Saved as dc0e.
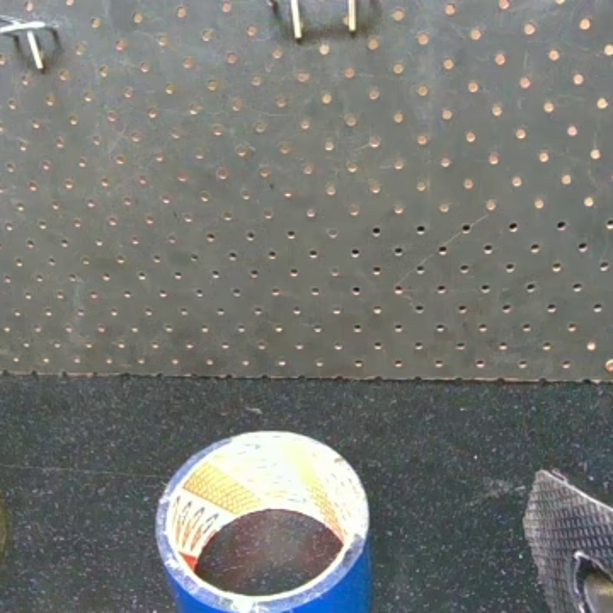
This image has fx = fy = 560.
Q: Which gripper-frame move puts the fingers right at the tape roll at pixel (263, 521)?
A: About 0.5 cm to the left, 15.5 cm down and 12.6 cm forward.
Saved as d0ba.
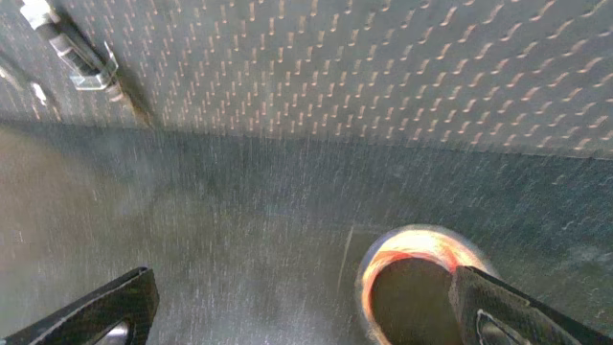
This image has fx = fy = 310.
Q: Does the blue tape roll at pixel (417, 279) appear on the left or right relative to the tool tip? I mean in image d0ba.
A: Should be right.
